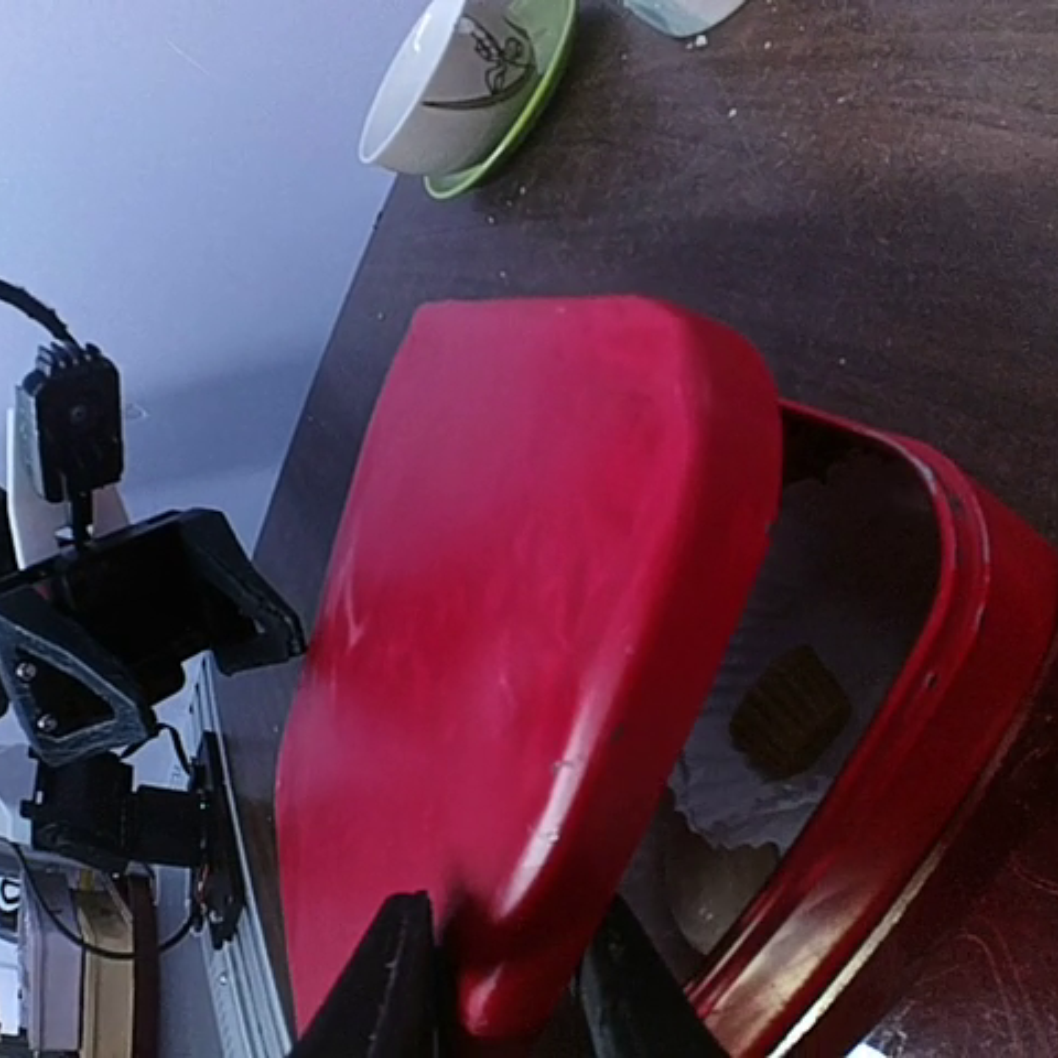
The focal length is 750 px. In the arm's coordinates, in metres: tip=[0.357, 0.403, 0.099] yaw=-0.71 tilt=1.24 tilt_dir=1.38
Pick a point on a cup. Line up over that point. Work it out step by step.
Cup: at (461, 78)
Where the gripper would land: (506, 925)
Offset right in the image: about -0.043 m
Offset up in the image: about 0.337 m
Image right, in the arm's axes = (cos(yaw), sin(yaw)) = (cos(-0.71), sin(-0.71)) = (0.758, -0.652)
Image up, in the arm's axes = (-sin(yaw), cos(yaw)) = (0.652, 0.758)
Move = offset right * image right + offset up * image up = -0.043 * (0.758, -0.652) + 0.337 * (0.652, 0.758) = (0.187, 0.283) m
New position = tip + move = (0.357, 0.403) + (0.187, 0.283) = (0.544, 0.686) m
Distance to move = sqrt(0.187^2 + 0.283^2) = 0.339 m
Lined up already (within 0.02 m)? 0.339 >= 0.02, so no
